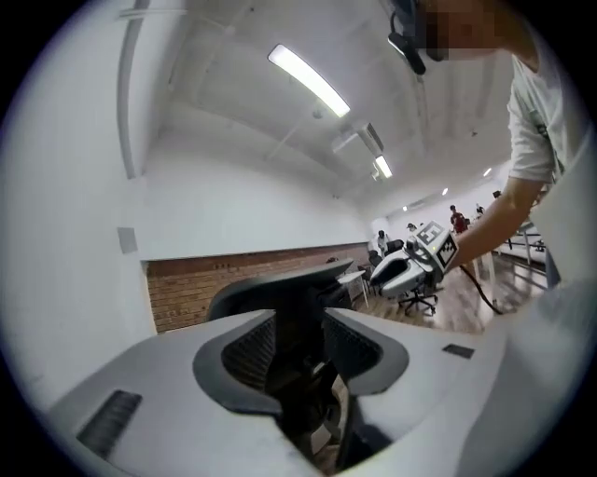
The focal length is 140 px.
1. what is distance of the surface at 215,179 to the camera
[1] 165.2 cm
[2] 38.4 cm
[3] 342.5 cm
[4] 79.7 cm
1
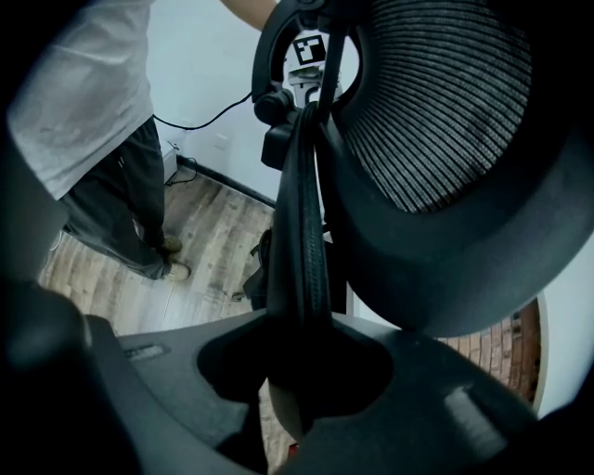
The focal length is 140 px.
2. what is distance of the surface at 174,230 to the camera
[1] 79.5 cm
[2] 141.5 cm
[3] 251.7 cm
1
